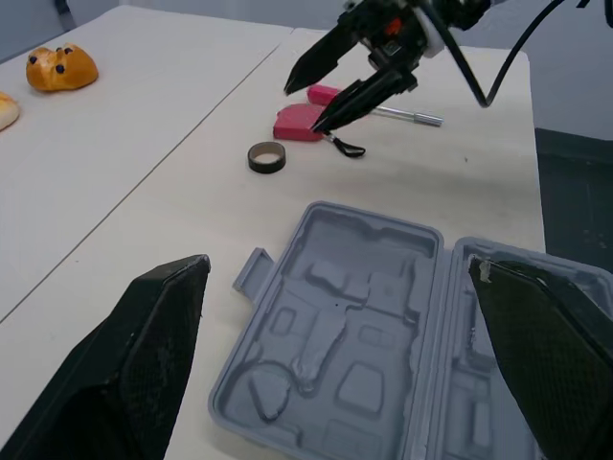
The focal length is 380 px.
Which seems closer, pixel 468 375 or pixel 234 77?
pixel 468 375

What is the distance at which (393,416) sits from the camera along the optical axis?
228mm

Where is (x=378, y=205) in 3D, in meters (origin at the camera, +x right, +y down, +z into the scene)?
(0.069, -0.025, 0.363)

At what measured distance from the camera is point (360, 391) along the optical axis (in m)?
0.237

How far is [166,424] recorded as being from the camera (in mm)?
72

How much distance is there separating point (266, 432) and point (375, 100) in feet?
0.827

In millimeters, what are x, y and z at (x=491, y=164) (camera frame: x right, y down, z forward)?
(198, -72, 403)

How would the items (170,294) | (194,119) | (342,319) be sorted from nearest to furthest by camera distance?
(170,294) → (342,319) → (194,119)

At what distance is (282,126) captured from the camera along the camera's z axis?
44.5cm

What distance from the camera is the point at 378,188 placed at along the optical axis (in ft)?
1.253

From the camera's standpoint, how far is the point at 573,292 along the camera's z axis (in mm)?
70

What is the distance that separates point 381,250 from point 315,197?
9.3 centimetres

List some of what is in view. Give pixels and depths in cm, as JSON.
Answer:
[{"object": "small dark tape roll", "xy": [267, 165], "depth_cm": 39.5}, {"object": "open grey plastic tool case", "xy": [383, 316], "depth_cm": 27.4}]

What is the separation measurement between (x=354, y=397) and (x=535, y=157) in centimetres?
33.1

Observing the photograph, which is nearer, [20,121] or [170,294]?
[170,294]

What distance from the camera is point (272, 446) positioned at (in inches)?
8.10

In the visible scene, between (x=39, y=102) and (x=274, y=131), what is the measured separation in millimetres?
358

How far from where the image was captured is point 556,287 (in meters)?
0.072
